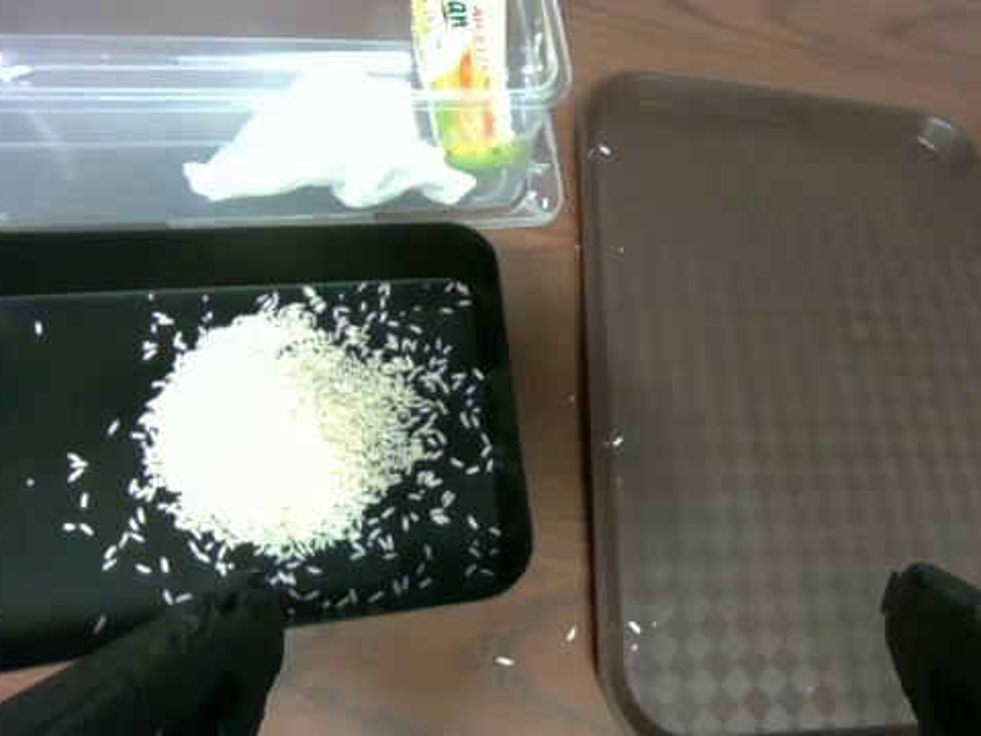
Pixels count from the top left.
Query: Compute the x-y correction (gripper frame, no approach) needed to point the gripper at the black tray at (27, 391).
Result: Left: 25.7 cm and down: 7.2 cm.
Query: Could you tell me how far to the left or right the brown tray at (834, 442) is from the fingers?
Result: Right: 14.6 cm.
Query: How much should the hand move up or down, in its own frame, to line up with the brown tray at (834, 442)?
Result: Down: 13.1 cm.
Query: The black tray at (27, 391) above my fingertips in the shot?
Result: Yes.
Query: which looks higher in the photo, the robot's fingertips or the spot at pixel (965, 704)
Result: The robot's fingertips.
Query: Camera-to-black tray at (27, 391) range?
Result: About 30.7 cm.
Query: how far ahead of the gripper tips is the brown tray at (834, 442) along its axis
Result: About 25.0 cm.
